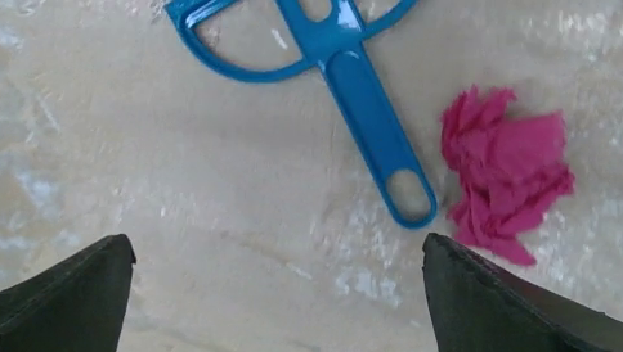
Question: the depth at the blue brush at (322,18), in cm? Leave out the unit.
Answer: 21.7

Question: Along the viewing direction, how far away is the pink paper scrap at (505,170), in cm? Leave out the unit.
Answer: 19.2

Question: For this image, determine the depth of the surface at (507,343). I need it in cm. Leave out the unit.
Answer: 9.2

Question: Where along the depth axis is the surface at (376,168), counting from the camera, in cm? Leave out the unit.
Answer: 22.4

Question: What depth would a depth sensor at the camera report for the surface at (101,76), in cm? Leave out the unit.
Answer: 24.0

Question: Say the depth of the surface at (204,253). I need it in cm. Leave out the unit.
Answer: 25.1

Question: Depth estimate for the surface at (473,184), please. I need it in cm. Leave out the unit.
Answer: 20.4

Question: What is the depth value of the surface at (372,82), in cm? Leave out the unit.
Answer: 21.4

